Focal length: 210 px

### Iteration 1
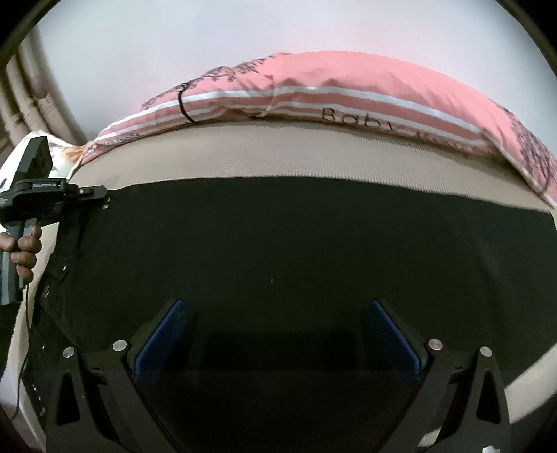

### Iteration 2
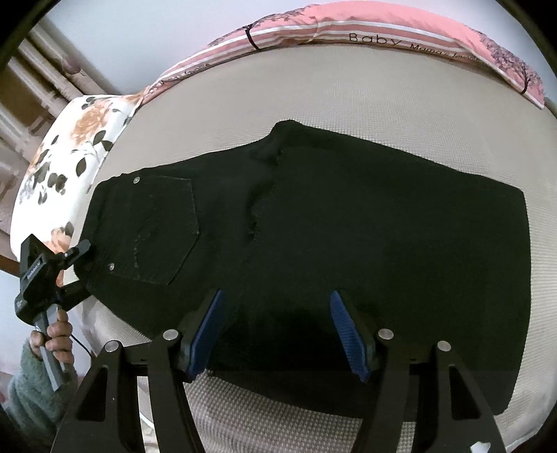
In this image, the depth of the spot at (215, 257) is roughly 178mm.
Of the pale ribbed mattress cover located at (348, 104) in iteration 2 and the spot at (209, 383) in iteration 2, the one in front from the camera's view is the spot at (209, 383) in iteration 2.
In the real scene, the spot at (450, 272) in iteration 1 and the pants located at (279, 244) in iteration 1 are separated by 136mm, point to point.
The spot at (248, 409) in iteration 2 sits 126mm from the camera.
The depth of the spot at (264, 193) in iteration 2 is 185mm.
